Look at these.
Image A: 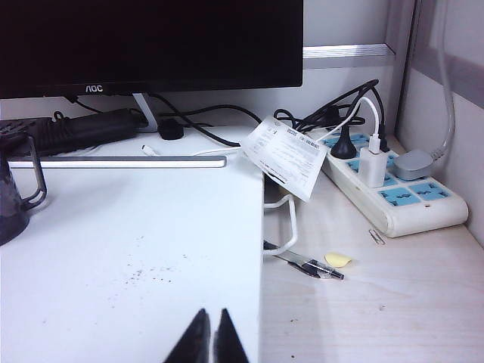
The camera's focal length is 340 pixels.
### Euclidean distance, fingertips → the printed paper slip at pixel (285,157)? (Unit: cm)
35.8 cm

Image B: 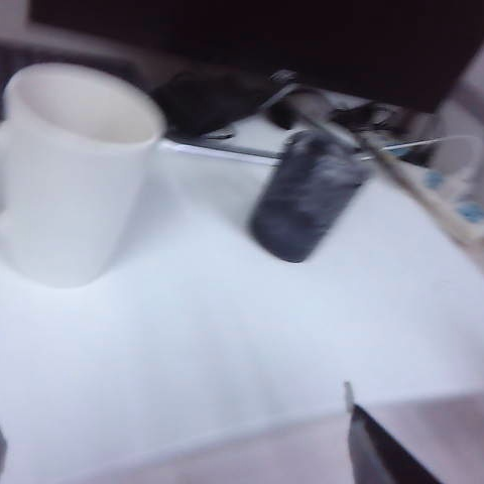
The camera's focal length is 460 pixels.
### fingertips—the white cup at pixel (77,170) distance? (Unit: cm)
17.8 cm

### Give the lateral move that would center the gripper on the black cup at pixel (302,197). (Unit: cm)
7.8 cm to the right

